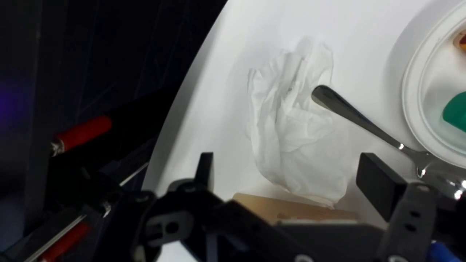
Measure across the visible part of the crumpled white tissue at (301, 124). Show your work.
Real size ≈ 8.2 cm
Endpoints: (248, 134), (333, 119)
Size in pixels = sqrt((333 - 248)^2 + (134 - 119)^2) = 86 px
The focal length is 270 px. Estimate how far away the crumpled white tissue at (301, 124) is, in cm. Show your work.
Depth = focal length * real size / size in pixels = 270 * 8.2 / 86 = 25.7 cm
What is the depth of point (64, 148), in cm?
28.8
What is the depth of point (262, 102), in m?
0.230
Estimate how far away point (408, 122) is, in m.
0.232
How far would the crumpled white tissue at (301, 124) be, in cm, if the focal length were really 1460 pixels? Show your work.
Depth = focal length * real size / size in pixels = 1460 * 8.2 / 86 = 139.2 cm
